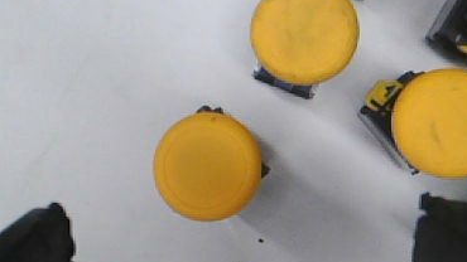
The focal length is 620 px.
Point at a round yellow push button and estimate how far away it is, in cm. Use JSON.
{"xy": [208, 155], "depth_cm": 21.5}
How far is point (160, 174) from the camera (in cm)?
21.7
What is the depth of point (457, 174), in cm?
21.1
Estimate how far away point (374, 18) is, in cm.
29.0
